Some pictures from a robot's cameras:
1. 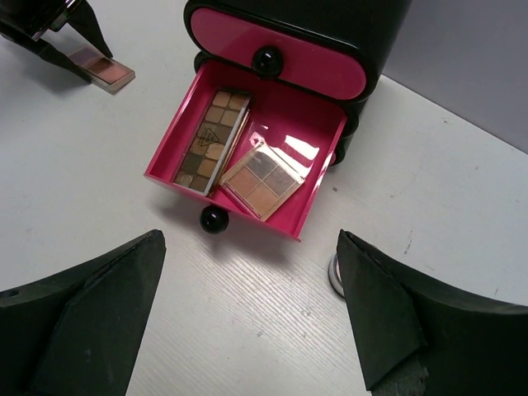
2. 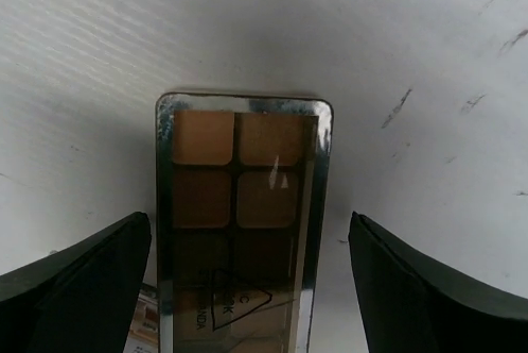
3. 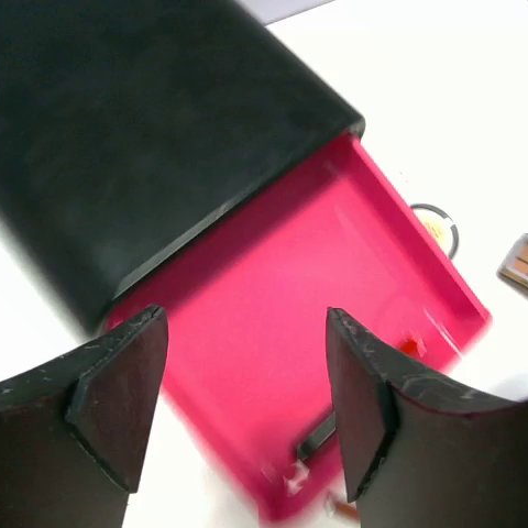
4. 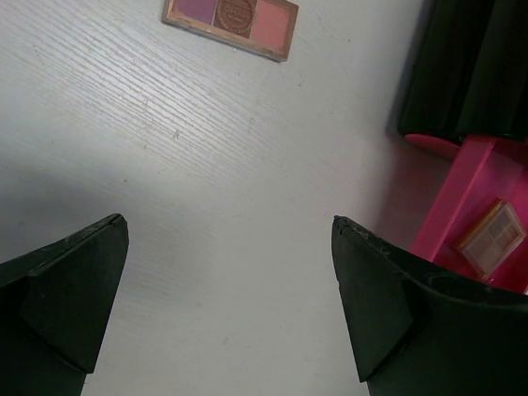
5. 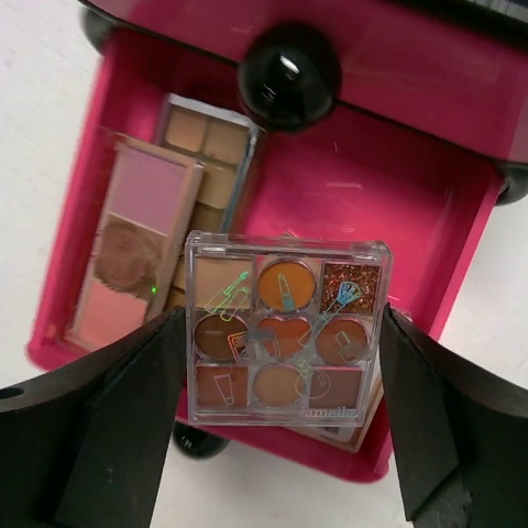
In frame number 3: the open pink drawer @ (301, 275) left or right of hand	right
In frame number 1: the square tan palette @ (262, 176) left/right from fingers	3 mm to the right
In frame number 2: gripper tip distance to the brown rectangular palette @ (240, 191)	23 mm
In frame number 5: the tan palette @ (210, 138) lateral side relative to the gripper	left
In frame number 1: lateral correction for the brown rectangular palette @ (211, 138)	left
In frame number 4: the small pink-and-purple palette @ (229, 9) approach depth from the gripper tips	200 mm
